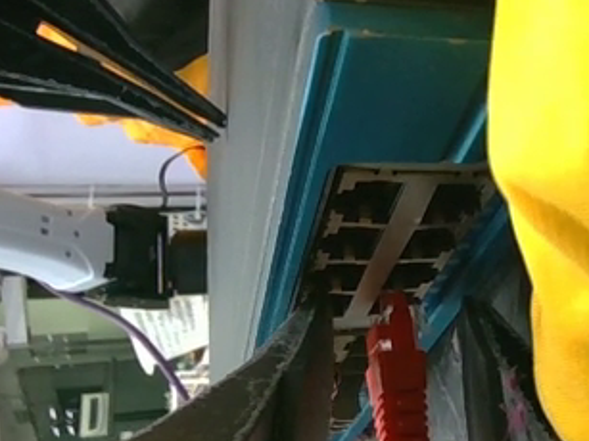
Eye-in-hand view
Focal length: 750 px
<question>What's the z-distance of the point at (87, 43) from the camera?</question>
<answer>25.1 centimetres.</answer>
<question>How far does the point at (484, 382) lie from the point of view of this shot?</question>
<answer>10.7 centimetres.</answer>
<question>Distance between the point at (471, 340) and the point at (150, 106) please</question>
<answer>17.3 centimetres.</answer>
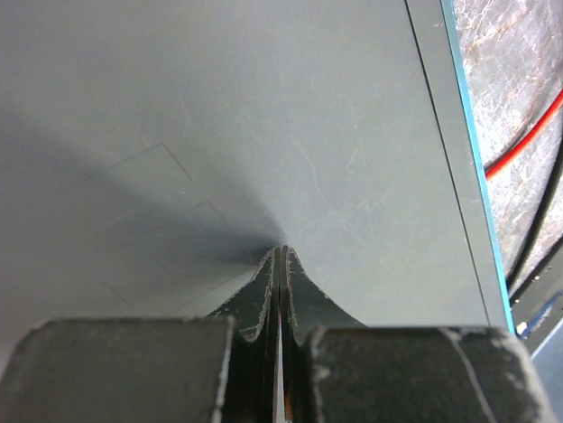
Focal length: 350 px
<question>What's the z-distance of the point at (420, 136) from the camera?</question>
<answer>16.0 centimetres.</answer>
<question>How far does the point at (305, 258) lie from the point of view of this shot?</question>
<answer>16.1 centimetres.</answer>
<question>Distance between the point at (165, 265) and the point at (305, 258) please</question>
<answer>6.1 centimetres.</answer>
